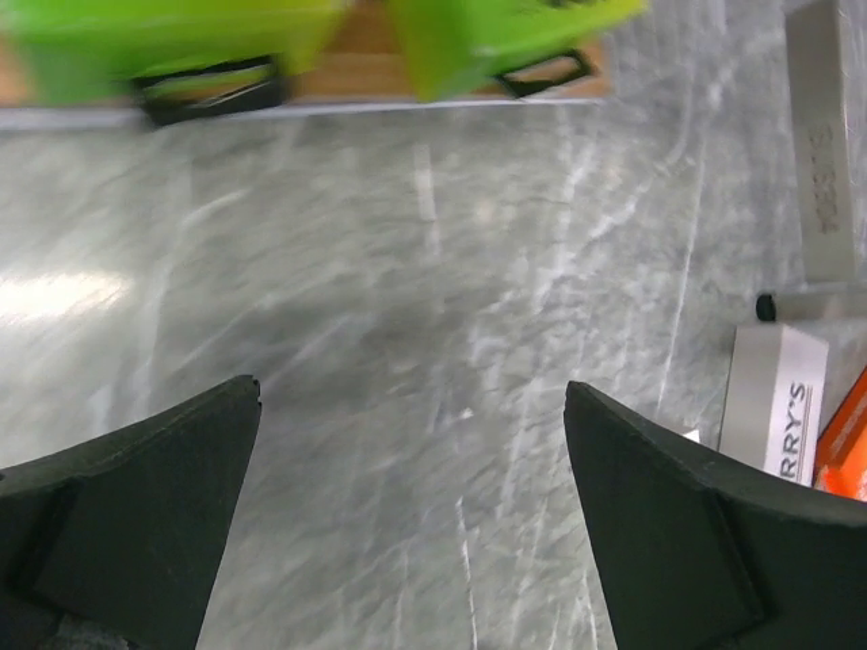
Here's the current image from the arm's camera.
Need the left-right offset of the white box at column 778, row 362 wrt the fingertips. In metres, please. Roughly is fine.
0.23 m to the right

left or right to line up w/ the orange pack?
right

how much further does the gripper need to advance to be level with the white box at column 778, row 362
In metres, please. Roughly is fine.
around 0.12 m

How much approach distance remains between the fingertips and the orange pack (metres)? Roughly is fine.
around 0.10 m

